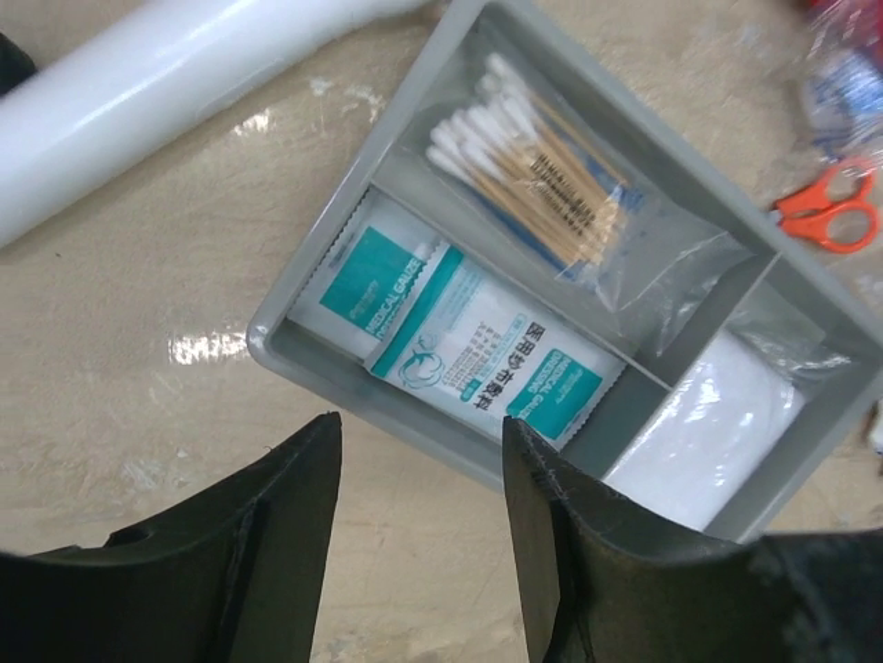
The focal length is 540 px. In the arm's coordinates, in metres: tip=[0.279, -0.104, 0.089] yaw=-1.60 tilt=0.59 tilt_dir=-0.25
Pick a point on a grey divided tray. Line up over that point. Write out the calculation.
Grey divided tray: at (290, 351)
Where the gripper would land: (401, 353)
Error right in the picture ≈ -0.040 m
Error up in the picture ≈ 0.007 m
Picture right, in the arm's axes = (cos(yaw), sin(yaw)) = (cos(-1.60), sin(-1.60)) = (-0.029, -1.000)
Picture up, in the arm's axes = (-sin(yaw), cos(yaw)) = (1.000, -0.029)
Move = error right × picture right + error up × picture up = -0.040 × (-0.029, -1.000) + 0.007 × (1.000, -0.029) = (0.008, 0.040) m
Target = tip + move = (0.279, -0.104) + (0.008, 0.040) = (0.287, -0.064) m
Length of the move = √(0.008² + 0.040²) = 0.041 m
Lined up before moving (within 0.02 m)? 0.041 ≥ 0.02, so no
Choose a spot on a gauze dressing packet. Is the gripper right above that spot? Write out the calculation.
Gauze dressing packet: at (473, 348)
Where the gripper would land: (401, 353)
Error right in the picture ≈ 0.029 m
Error up in the picture ≈ 0.001 m
Picture right, in the arm's axes = (cos(yaw), sin(yaw)) = (cos(-1.60), sin(-1.60)) = (-0.029, -1.000)
Picture up, in the arm's axes = (-sin(yaw), cos(yaw)) = (1.000, -0.029)
Move = error right × picture right + error up × picture up = 0.029 × (-0.029, -1.000) + 0.001 × (1.000, -0.029) = (0.000, -0.029) m
Target = tip + move = (0.279, -0.104) + (0.000, -0.029) = (0.279, -0.133) m
Length of the move = √(0.000² + (-0.029)²) = 0.029 m
Lined up (within 0.02 m)? 0.029 ≥ 0.02, so no
